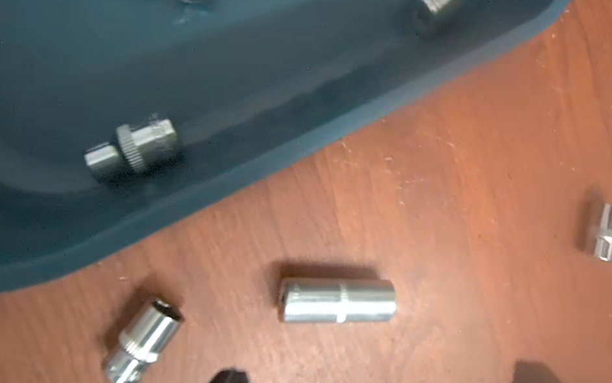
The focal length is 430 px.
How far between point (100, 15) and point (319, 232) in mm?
115

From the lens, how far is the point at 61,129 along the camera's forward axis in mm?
169

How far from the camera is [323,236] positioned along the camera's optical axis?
0.198 m

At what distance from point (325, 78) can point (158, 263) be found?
0.307ft

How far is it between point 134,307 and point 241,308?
1.53 inches

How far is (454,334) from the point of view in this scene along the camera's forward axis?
0.714 ft

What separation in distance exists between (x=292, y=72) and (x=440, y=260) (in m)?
0.111

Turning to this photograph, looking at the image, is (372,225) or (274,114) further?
(372,225)

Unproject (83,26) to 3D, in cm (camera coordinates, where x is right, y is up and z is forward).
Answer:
(-7.8, 5.6, 16.7)

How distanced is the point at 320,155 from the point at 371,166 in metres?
0.024

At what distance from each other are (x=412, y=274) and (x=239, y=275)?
79mm

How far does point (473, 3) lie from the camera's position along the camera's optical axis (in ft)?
0.605

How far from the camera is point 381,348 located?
0.210 metres

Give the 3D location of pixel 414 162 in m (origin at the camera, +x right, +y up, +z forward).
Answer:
(0.053, 0.013, 0.203)

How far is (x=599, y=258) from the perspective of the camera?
0.225 meters

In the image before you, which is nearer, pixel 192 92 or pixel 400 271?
pixel 192 92

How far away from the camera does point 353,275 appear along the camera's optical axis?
8.00 inches

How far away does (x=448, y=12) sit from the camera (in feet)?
0.601

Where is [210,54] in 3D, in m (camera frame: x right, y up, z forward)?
(-0.036, 0.051, 0.176)

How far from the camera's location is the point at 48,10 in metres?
0.164

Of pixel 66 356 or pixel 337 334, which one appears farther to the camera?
pixel 337 334
